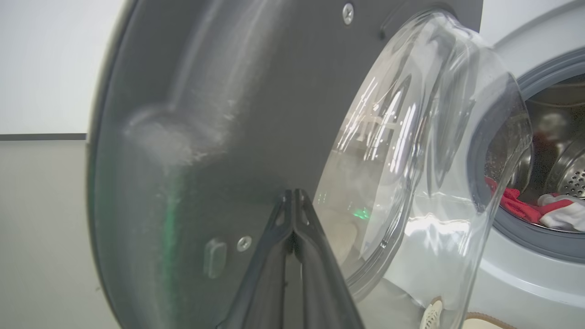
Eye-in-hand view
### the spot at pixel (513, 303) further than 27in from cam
no

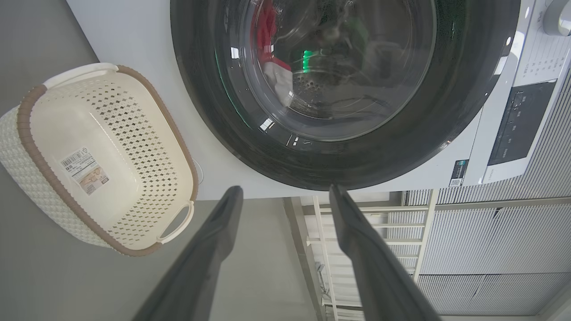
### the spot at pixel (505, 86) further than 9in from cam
yes

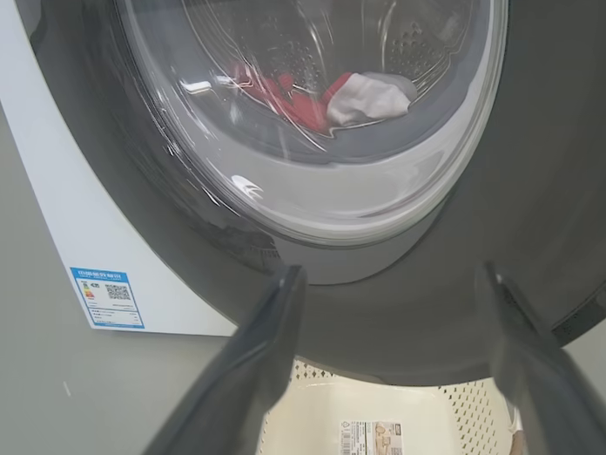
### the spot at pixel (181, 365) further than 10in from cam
yes

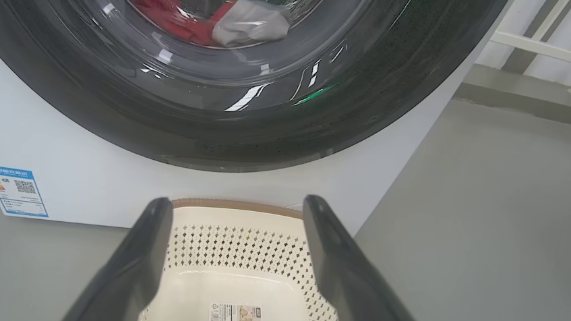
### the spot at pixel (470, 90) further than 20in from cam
yes

